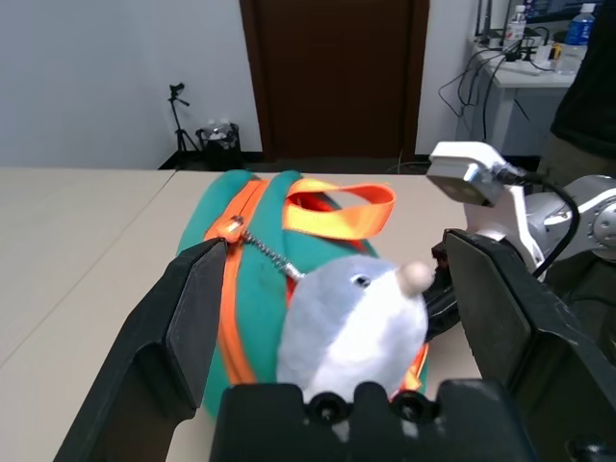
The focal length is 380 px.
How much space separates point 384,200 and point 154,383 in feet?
0.60

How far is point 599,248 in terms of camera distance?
30.1cm

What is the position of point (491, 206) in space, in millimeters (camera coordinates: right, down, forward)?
(127, -20, 264)

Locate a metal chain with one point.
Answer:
(270,256)

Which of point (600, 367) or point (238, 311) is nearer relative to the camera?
point (600, 367)

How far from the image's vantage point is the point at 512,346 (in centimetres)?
8.3

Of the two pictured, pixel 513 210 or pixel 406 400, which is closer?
pixel 406 400

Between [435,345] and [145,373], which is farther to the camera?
[435,345]

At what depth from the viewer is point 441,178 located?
0.26 m

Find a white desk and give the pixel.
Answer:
(553, 78)

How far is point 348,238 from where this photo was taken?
0.730 feet

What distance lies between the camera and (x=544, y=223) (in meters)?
0.29

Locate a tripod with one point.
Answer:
(179, 136)

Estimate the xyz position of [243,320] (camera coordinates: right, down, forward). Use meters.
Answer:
(-0.033, 0.043, 0.192)

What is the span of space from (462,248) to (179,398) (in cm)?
8.7

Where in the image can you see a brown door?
(333, 78)

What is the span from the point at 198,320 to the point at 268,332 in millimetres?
99

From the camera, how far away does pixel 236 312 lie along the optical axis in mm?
193

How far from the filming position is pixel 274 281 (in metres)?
0.20

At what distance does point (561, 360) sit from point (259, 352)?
0.14 m

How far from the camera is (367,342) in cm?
14.6

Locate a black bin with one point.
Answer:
(221,148)
